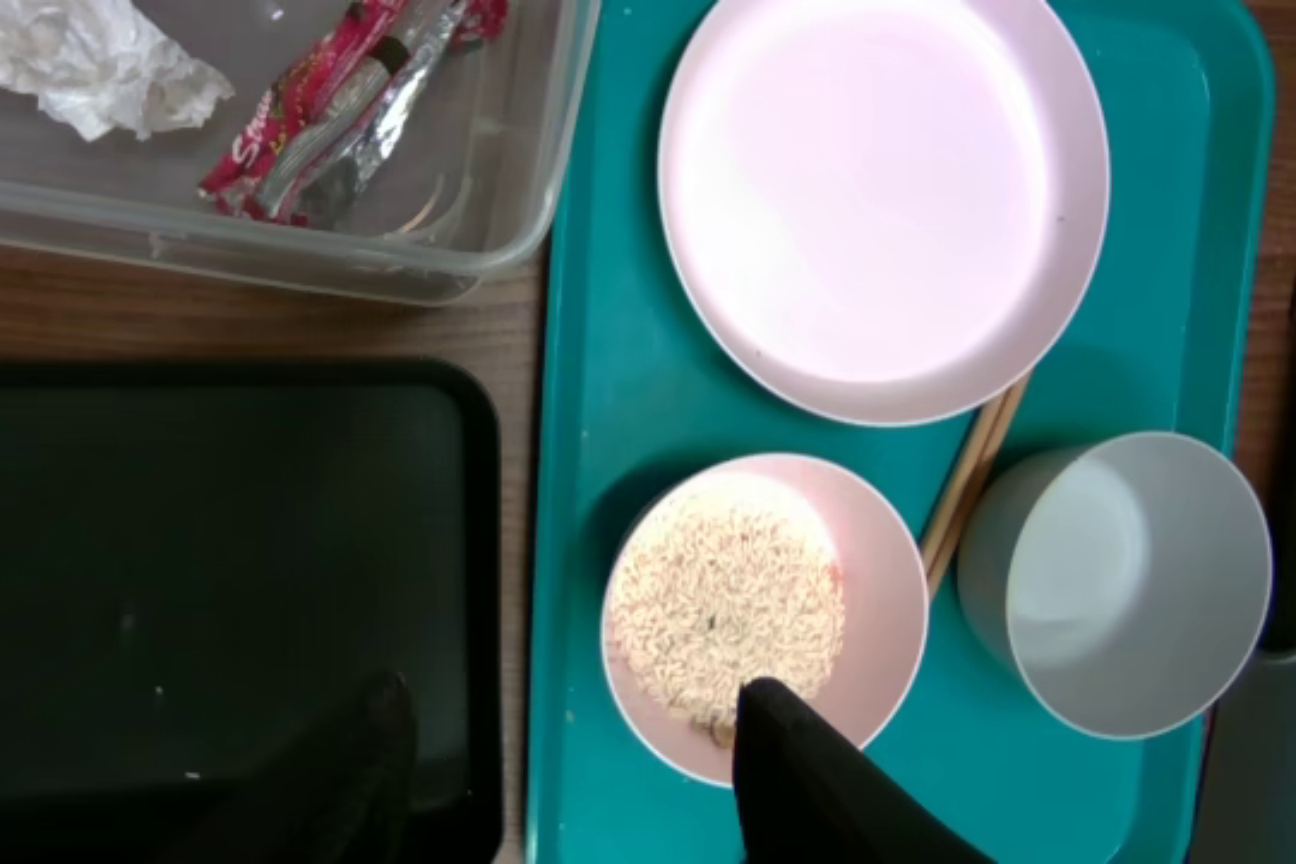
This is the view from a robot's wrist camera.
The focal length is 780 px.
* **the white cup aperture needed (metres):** 0.118
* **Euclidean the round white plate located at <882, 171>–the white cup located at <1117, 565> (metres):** 0.205
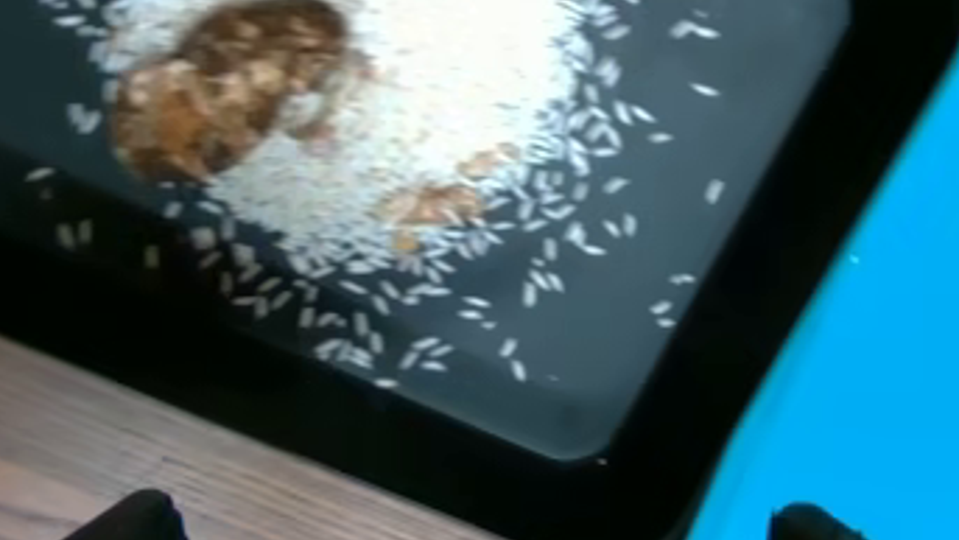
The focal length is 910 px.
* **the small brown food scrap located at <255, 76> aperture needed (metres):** 0.033
